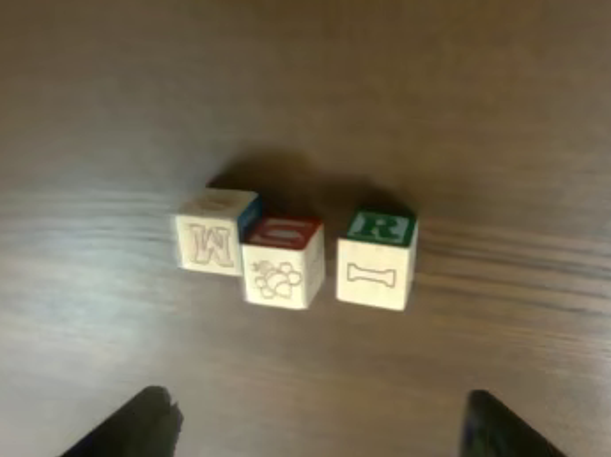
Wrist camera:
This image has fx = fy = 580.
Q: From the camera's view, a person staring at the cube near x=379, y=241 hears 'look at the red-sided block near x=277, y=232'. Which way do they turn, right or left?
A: Left.
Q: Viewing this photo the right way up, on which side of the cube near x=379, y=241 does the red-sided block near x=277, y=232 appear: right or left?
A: Left.
